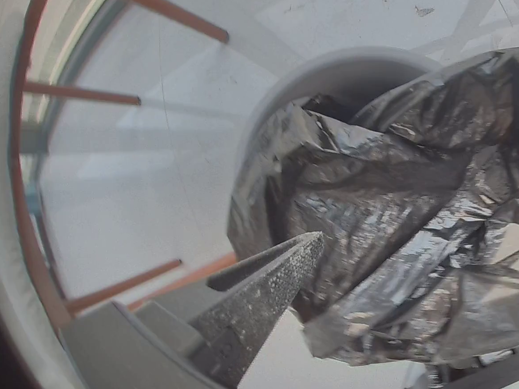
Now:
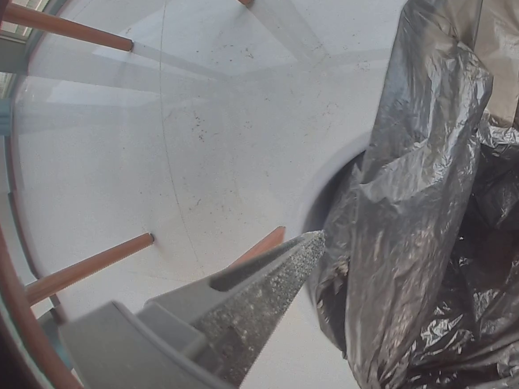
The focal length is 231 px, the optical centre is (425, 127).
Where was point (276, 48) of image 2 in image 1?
[254, 67]
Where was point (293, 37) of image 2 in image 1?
[266, 55]
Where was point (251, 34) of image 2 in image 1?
[232, 62]
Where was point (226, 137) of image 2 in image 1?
[226, 152]
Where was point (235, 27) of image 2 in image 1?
[220, 60]
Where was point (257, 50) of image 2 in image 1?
[239, 73]
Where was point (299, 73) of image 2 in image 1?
[275, 83]
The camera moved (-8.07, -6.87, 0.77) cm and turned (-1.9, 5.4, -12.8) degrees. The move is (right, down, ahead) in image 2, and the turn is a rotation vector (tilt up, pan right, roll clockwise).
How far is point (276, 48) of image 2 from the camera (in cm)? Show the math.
In image 1: (254, 67)
Lens distortion: too large to triangulate
Depth by eye: about 32.5 cm
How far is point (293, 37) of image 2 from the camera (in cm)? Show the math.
In image 1: (266, 55)
Lens distortion: too large to triangulate
Depth by eye: about 32.9 cm
